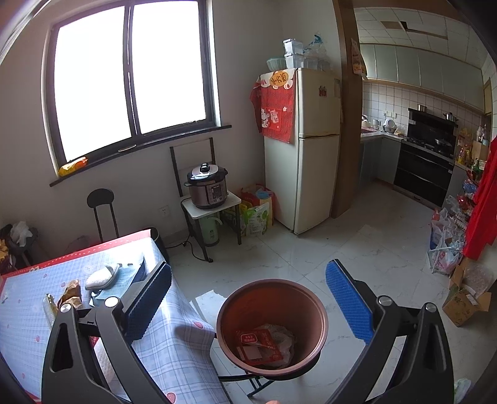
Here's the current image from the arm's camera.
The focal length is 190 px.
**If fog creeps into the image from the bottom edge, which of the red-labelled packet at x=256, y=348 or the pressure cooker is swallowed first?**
the red-labelled packet

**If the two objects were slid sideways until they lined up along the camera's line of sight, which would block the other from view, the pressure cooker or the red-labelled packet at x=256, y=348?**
the red-labelled packet

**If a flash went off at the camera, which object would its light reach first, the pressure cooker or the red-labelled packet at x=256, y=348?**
the red-labelled packet

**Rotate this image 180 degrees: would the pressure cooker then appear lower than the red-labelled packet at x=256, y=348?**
yes

